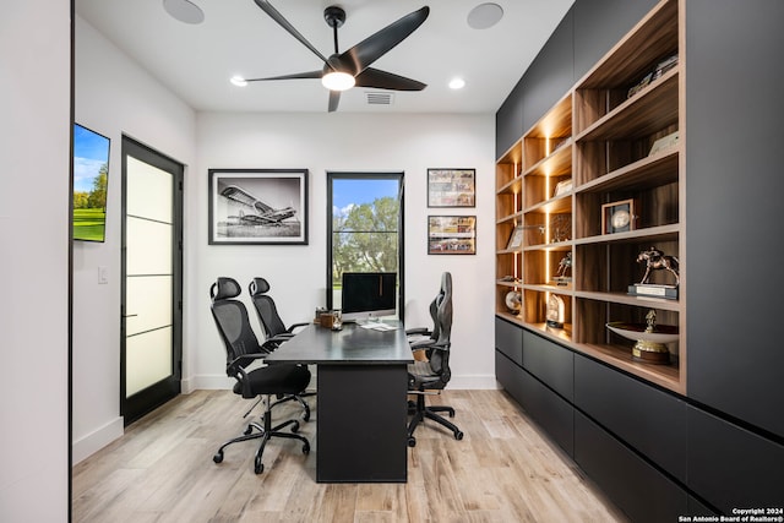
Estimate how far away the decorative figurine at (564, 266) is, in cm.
288.5
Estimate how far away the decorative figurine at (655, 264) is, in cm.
166.9
